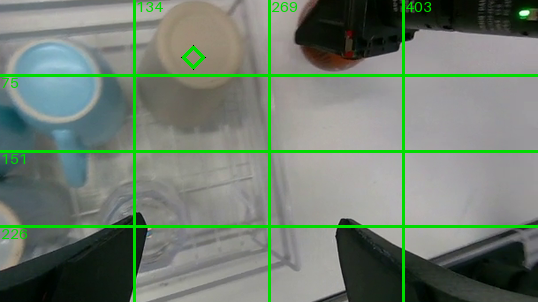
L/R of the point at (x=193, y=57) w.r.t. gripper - Left
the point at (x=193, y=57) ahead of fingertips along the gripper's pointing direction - 13.2 cm
